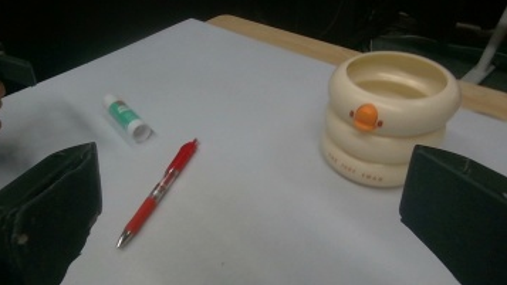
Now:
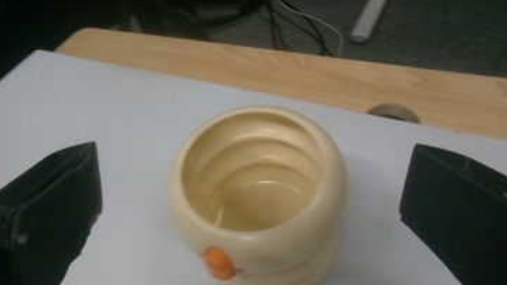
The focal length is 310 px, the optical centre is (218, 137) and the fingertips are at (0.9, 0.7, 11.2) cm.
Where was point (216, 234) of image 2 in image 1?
[371, 97]
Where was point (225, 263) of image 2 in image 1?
[373, 114]
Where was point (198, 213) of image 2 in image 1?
[357, 88]
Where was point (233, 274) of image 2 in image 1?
[373, 127]
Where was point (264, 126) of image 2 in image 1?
[394, 73]
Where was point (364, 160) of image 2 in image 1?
[458, 134]
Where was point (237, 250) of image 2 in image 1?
[384, 107]
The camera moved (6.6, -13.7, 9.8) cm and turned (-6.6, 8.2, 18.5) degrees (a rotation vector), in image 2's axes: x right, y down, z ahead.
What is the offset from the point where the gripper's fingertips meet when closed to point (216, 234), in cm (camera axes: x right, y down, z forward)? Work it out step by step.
In image 1: (371, 97)
Lens distortion: small
Corrected for the turn = (371, 97) rotated by (6.6, -8.2, -18.5) degrees = (298, 25)
Shift in y = 25 − 234 = -209 px
Pixels from centre = 25 − 137 = -112 px
Depth = (focal length × move down − pixels from centre × move ahead) / shift = (310 × (-13.7) − (-112) × 9.8) / (-209) = (-4247 − (-1097.6)) / (-209) = -3149.4 / (-209) = 15.1 cm
Right of the camera = (x − centre x) × depth / focal length = (216 − 218) × 15.1 / 310 = -0.1 cm
Down from the camera = (y − centre y) × depth / focal length = (234 − 137) × 15.1 / 310 = 4.7 cm
Offset = (right, down, depth) − fingertips = (-0.1, 4.7, 15.1) − (0.9, 0.7, 11.2) = (-1.0, 4.0, 3.9) cm
Would the fingertips close on that exact spot? no
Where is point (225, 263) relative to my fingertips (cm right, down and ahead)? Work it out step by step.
In image 1: (373, 114)
Lens distortion: small
Corrected for the turn = (373, 114) rotated by (6.6, -8.2, -18.5) degrees = (304, 41)
Shift in y = 41 − 263 = -222 px
Pixels from centre = 41 − 137 = -96 px
Depth = (focal length × move down − pixels from centre × move ahead) / shift = (310 × (-13.7) − (-96) × 9.8) / (-222) = (-4247 − (-940.8)) / (-222) = -3306.2 / (-222) = 14.9 cm
Right of the camera = (x − centre x) × depth / focal length = (225 − 218) × 14.9 / 310 = 0.3 cm
Down from the camera = (y − centre y) × depth / focal length = (263 − 137) × 14.9 / 310 = 6.1 cm
Offset = (right, down, depth) − fingertips = (0.3, 6.1, 14.9) − (0.9, 0.7, 11.2) = (-0.6, 5.4, 3.7) cm
Would the fingertips close on that exact spot? no
